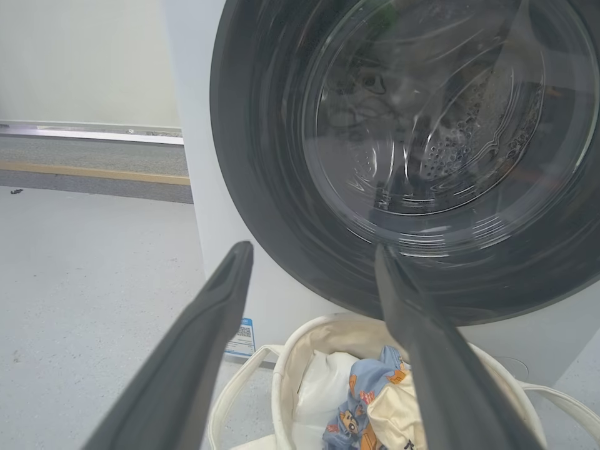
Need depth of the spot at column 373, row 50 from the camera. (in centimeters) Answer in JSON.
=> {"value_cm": 31.1}
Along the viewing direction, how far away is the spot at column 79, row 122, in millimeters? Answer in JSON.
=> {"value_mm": 1376}
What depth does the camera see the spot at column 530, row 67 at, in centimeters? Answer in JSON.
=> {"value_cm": 28.6}
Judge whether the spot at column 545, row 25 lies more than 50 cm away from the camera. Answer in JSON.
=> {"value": false}
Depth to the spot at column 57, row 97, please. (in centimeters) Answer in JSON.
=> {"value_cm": 132.4}
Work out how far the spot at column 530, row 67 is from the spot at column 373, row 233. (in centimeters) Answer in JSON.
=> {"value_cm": 25.4}
